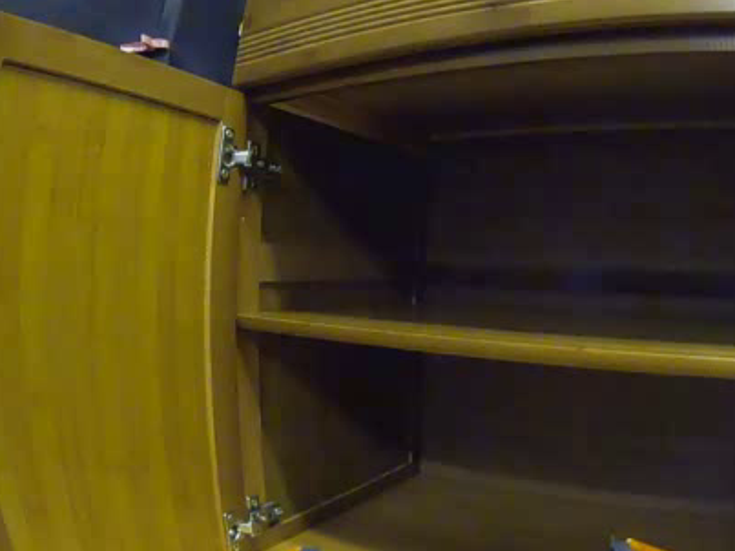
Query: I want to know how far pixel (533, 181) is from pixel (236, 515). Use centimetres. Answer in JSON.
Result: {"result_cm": 50.5}
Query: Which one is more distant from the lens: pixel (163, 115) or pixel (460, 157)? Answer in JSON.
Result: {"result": "pixel (460, 157)"}
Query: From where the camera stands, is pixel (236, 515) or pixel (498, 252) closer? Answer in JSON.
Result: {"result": "pixel (236, 515)"}
